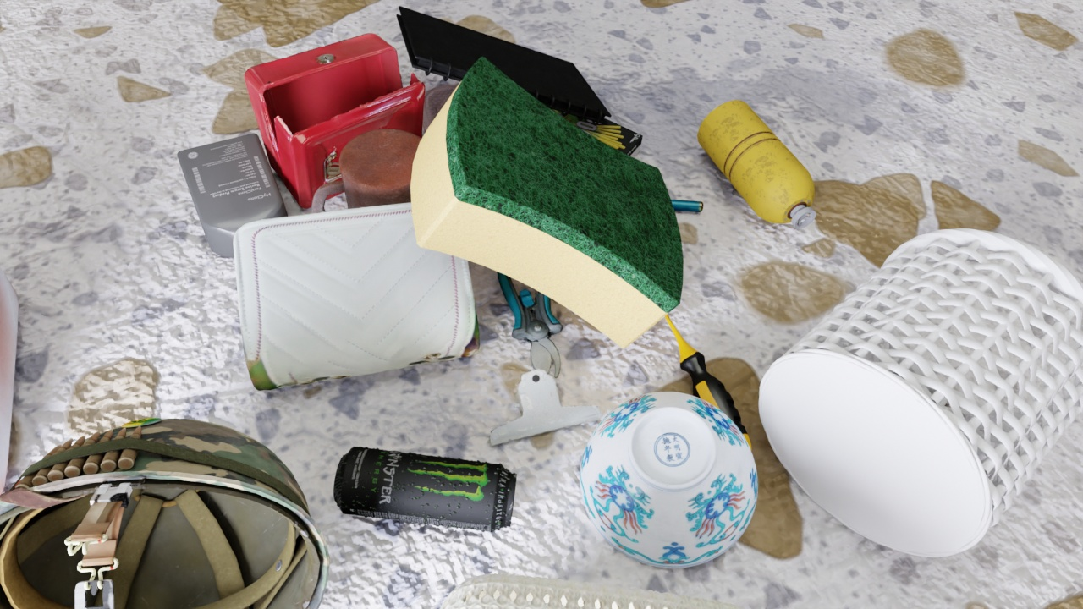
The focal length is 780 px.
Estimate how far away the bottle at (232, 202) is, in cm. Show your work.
Edge pixels: (192, 148), (230, 257)
Physical size across the line of sight ≈ 11.7 cm
Apparent size = √((230 - 192)² + (257 - 148)²) = 115 px
Distance from the camera = focal length × physical size / apparent size = 780 × 11.7 / 115 = 79.4 cm
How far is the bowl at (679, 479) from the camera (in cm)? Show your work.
Edge pixels: (579, 479), (758, 479)
Physical size across the line of sight ≈ 14.0 cm
Apparent size = 758 - 579 = 179 px
Distance from the camera = focal length × physical size / apparent size = 780 × 14.0 / 179 = 61.0 cm
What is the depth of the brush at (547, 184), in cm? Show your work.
Edge pixels: (422, 136), (679, 303)
Physical size across the line of sight ≈ 28.0 cm
Apparent size = √((679 - 422)² + (303 - 136)²) = 306 px
Distance from the camera = focal length × physical size / apparent size = 780 × 28.0 / 306 = 71.4 cm
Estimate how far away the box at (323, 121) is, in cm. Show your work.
Edge pixels: (276, 171), (418, 79)
Physical size across the line of sight ≈ 18.0 cm
Apparent size = √((418 - 276)² + (171 - 79)²) = 169 px
Distance from the camera = focal length × physical size / apparent size = 780 × 18.0 / 169 = 83.1 cm
